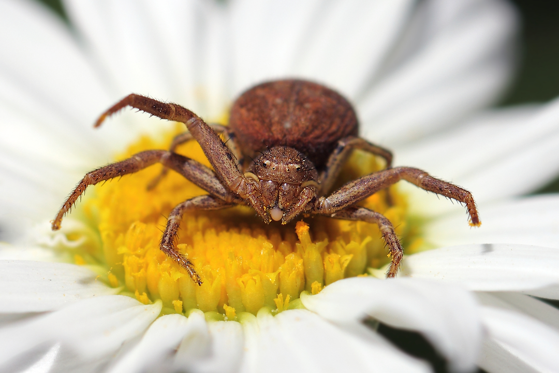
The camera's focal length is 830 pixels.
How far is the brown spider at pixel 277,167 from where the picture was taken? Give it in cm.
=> 2.8 cm or so.
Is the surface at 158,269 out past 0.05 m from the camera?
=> no
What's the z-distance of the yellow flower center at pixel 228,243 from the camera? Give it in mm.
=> Maybe 29 mm.
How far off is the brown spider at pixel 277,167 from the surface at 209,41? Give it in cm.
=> Best guess: 1.5 cm.
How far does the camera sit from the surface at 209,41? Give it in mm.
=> Looks like 41 mm.
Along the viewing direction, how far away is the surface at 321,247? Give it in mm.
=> Its depth is about 28 mm.
